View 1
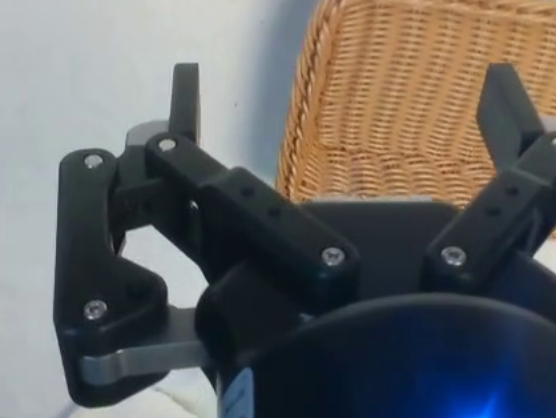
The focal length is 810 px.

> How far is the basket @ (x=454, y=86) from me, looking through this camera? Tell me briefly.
Close to 23.2 inches.
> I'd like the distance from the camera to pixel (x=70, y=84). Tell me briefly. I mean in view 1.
Estimated at 22.5 inches.
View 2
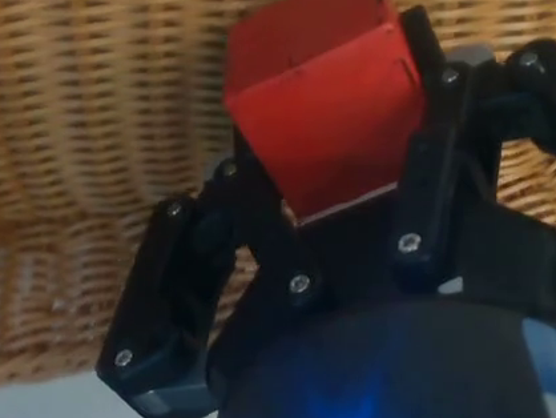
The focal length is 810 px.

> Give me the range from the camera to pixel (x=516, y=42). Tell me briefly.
11.6 inches from the camera.
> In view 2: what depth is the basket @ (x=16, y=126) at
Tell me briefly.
About 11.1 inches.
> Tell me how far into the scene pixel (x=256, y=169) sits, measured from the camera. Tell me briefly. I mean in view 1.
Close to 25.1 inches.
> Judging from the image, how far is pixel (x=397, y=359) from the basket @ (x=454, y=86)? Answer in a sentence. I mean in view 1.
My estimate is 19.7 inches.
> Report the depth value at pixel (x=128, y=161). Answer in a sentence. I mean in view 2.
Pixel (x=128, y=161) sits about 11.8 inches away.
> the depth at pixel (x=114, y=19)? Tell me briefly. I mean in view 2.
Roughly 10.4 inches.
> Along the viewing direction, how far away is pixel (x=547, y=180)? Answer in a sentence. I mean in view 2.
Pixel (x=547, y=180) sits about 13.0 inches away.
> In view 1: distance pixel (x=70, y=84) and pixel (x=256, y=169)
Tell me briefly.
Close to 6.2 inches.
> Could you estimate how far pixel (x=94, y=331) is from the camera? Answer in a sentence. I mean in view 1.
It's about 5.4 inches away.
